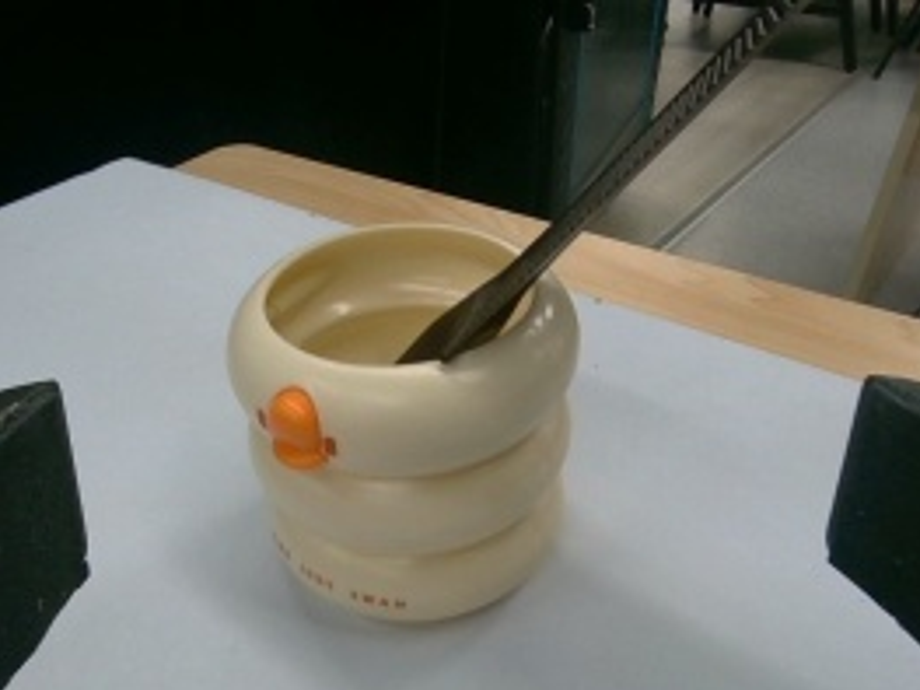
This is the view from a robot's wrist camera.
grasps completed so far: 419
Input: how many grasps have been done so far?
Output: 419 grasps have been completed so far.
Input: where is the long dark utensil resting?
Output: it's sitting in the cream cup, leaning against the rim with its handle sticking up to the right.
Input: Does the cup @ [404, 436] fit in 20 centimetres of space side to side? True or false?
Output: True
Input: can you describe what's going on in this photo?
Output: a cream, ringed cup with an orange beak stands on a pale surface with a wooden edge, and a long dark utensil leans in it. two dark gripper fingers show at the left and right edges. behind the table there's a dark area and a grey floor with some furniture legs.
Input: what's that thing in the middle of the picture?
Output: it's a cream-coloured cup with a chunky ringed shape and an orange beak on the front.
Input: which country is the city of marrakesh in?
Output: morocco
